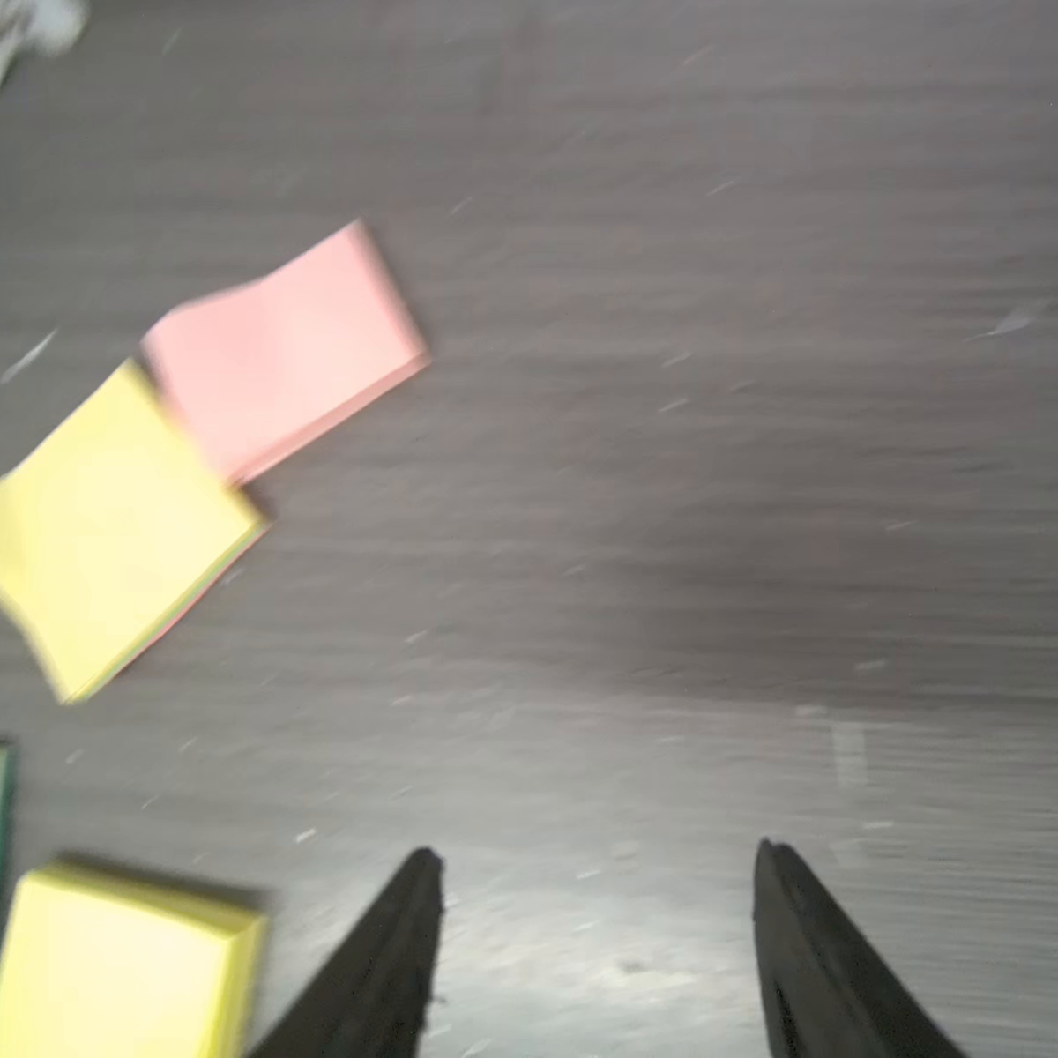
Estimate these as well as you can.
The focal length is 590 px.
Q: Am I right that the pink page is wider than 2.3 cm? Format: JSON
A: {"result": true}
Q: What's your best estimate of how long the pink page is? Give it in cm. Format: JSON
A: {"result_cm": 7.8}
